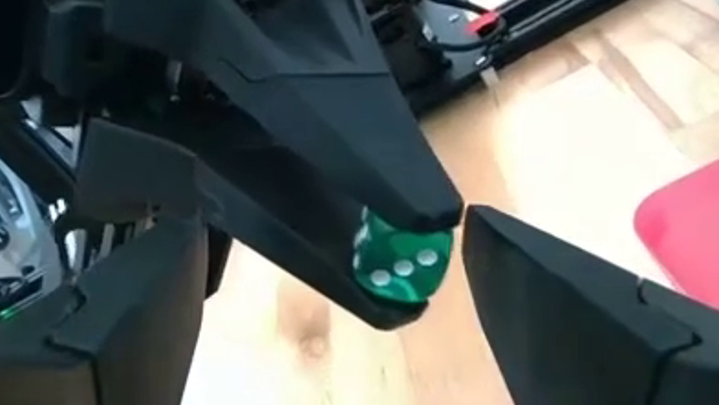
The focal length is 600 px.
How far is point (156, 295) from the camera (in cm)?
7.6
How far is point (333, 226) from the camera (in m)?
0.113
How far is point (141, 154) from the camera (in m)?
0.134
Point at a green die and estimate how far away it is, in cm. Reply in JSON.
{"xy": [401, 259], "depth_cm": 9.8}
